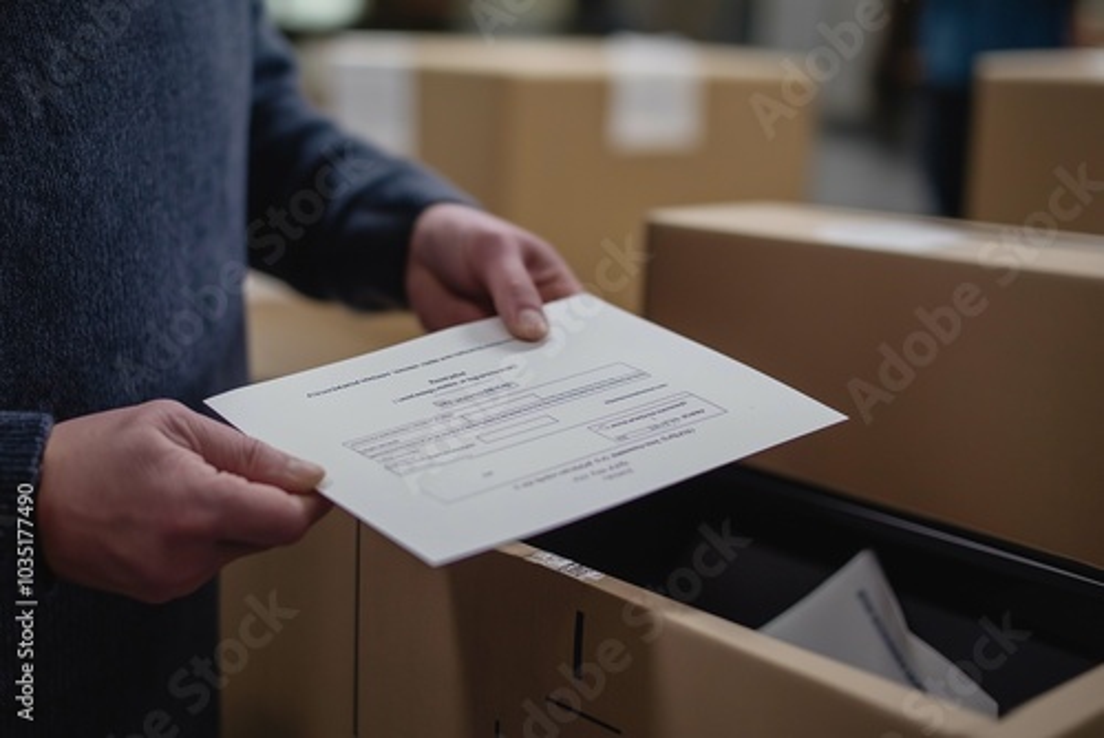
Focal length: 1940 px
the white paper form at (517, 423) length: 27 cm.
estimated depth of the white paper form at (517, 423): 84 cm.
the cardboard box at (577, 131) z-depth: 158 cm.
